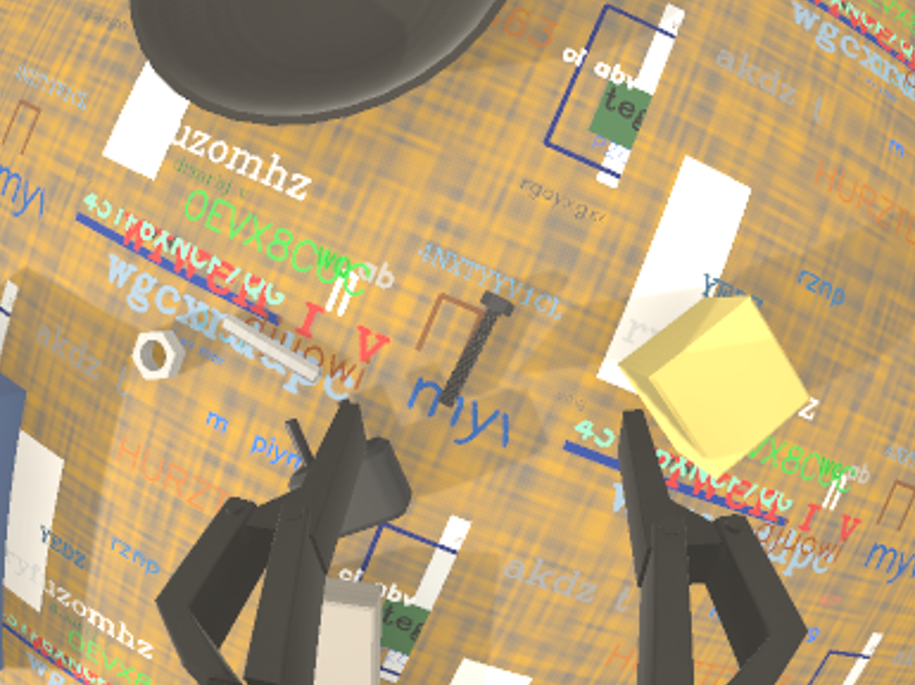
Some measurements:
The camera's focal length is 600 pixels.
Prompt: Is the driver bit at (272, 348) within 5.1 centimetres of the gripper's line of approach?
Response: No

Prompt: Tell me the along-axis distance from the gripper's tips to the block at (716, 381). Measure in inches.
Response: Around 0.2 inches

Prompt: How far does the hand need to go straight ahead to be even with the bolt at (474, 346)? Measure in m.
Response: Around 0.031 metres

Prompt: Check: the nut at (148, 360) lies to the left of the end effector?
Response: Yes

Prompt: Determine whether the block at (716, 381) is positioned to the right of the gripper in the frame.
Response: Yes

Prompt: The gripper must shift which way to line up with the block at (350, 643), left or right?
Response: Left

